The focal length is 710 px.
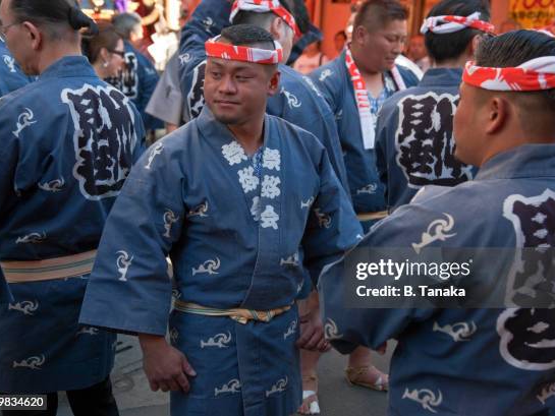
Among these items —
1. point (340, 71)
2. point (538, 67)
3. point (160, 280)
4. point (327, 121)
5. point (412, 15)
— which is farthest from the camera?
point (412, 15)

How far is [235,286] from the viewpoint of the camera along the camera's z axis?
222cm

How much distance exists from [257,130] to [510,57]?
3.24 feet

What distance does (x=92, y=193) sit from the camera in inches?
110

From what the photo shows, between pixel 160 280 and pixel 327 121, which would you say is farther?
pixel 327 121

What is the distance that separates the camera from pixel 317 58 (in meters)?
10.3

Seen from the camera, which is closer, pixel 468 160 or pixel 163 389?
pixel 468 160

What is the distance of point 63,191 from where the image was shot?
8.92 ft

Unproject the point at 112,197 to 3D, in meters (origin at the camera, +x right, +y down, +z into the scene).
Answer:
(-0.67, -0.04, 2.90)

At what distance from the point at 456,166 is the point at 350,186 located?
31.3 inches

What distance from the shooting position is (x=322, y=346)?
247cm

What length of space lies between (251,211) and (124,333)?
1.77 feet

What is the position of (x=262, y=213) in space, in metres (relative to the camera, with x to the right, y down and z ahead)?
(-0.05, 0.02, 2.25)

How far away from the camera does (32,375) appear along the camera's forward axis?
9.02ft

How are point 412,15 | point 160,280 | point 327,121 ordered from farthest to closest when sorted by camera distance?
point 412,15 → point 327,121 → point 160,280

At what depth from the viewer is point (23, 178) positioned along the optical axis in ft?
8.72

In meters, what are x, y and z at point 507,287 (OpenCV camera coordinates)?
(0.51, 0.18, 1.56)

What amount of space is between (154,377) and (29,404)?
81cm

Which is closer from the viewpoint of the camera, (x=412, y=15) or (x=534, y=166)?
(x=534, y=166)

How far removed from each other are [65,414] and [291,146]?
2.07m

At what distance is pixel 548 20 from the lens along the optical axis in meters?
9.01

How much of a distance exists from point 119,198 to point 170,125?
13.0 feet

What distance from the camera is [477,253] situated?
1550mm
